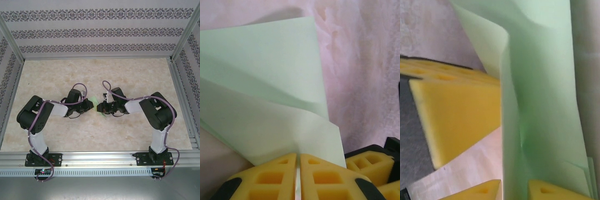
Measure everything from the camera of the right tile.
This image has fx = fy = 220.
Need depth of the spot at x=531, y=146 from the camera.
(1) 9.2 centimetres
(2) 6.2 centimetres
(1) 9.2 centimetres
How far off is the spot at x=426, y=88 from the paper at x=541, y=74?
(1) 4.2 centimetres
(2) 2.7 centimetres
(1) 4.2 centimetres
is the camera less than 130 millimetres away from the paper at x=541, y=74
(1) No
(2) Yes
(2) Yes
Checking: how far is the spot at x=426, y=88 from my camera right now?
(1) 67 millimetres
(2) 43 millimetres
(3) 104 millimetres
(1) 67 millimetres
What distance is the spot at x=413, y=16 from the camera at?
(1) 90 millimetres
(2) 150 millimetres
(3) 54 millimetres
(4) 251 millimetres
(4) 251 millimetres
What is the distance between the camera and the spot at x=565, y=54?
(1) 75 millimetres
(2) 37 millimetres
(1) 75 millimetres
